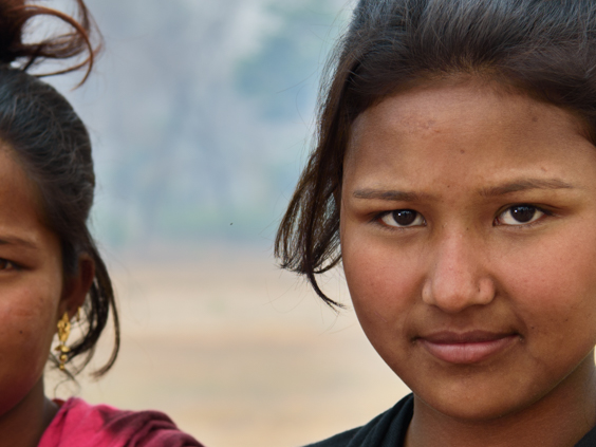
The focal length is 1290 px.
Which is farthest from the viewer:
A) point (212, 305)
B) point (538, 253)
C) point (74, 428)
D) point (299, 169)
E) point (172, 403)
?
point (212, 305)

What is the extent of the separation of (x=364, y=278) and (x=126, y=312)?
17.3 meters

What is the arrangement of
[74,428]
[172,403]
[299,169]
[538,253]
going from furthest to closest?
[172,403] > [74,428] > [299,169] > [538,253]

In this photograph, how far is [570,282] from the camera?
1.55 m

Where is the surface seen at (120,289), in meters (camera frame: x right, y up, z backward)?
(-2.90, -1.07, -21.01)

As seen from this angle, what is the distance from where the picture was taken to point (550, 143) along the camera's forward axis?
5.17 ft

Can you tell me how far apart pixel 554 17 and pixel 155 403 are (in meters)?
12.3

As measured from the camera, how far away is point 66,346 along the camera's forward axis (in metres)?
2.49

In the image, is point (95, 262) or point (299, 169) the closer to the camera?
point (299, 169)

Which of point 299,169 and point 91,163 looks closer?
point 299,169

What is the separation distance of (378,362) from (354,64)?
16.3m

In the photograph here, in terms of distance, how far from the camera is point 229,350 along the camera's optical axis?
55.5 feet

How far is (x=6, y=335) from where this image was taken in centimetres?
215

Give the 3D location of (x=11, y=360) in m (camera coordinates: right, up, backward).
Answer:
(-0.49, -0.23, -2.16)

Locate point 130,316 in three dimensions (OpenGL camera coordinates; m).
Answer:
(-2.38, -1.32, -18.20)

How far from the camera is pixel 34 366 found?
2218 mm

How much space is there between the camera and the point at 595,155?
1.60m

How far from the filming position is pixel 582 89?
5.21ft

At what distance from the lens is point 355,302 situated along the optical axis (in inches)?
65.0

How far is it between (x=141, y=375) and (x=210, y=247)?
1073cm

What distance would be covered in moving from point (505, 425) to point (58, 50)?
1.26 metres

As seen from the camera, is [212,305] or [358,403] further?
[212,305]

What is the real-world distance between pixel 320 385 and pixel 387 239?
13.8 meters
